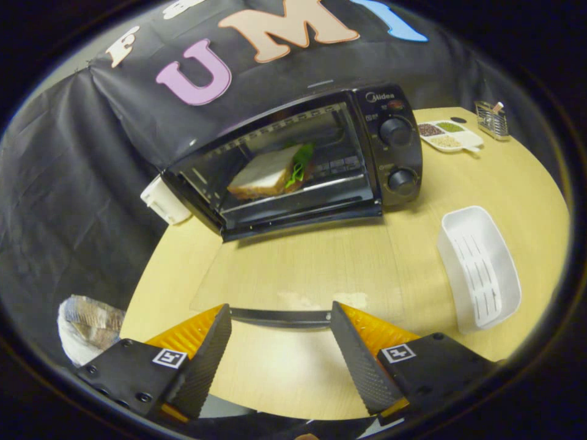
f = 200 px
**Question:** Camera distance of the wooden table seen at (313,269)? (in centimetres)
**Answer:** Close to 26.8 centimetres.

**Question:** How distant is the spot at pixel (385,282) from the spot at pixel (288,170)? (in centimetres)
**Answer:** I get 20.7 centimetres.

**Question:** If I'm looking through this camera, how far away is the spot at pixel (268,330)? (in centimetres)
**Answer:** Around 22.5 centimetres.

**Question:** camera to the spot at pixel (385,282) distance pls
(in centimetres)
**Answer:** About 21.4 centimetres from the camera.

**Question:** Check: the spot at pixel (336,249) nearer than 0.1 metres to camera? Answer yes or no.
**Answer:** no

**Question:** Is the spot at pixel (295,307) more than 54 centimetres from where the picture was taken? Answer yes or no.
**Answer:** no

